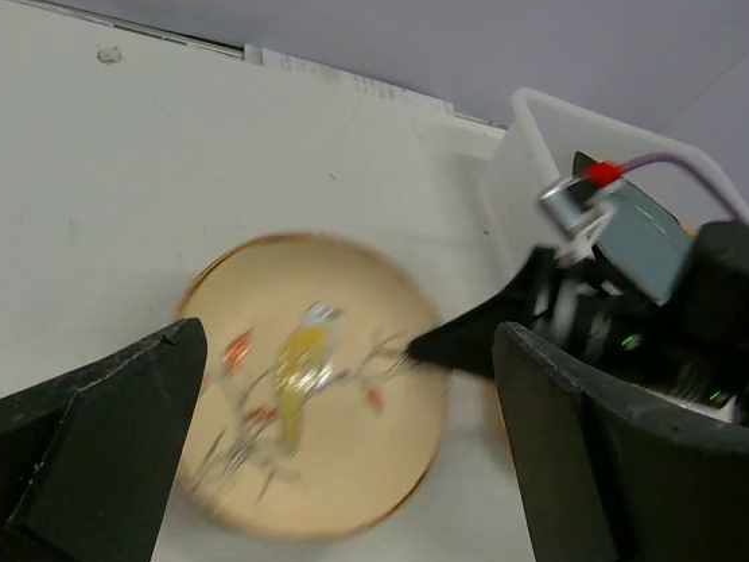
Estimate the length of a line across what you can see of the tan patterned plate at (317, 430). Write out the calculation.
Physical size ≈ 19.6 cm
Opposite edges: (311, 234), (314, 538)
Size in the image = √((314 - 311)² + (538 - 234)²) = 304 px
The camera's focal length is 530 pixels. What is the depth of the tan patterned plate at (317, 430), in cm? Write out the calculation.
Depth = focal length × physical size / size in the image = 530 × 19.6 / 304 = 34.2 cm
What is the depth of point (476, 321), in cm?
36.8
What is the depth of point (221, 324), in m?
0.339
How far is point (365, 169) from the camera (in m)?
0.626
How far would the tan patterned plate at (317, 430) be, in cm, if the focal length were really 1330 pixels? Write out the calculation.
Depth = focal length × physical size / size in the image = 1330 × 19.6 / 304 = 85.8 cm
